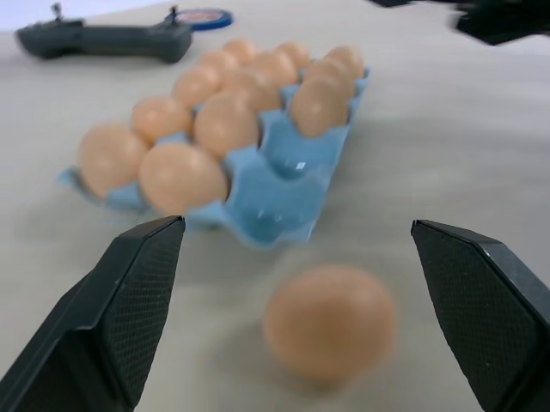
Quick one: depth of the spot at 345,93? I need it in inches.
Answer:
Roughly 9.5 inches.
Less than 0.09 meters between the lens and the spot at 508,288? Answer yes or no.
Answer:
Yes.
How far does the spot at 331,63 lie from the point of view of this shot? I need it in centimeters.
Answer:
Roughly 25.1 centimeters.
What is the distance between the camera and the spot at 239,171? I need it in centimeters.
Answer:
Roughly 17.3 centimeters.
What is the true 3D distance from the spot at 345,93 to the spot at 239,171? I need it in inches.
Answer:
Roughly 4.5 inches.
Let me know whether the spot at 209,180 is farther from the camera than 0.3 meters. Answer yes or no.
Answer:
No.
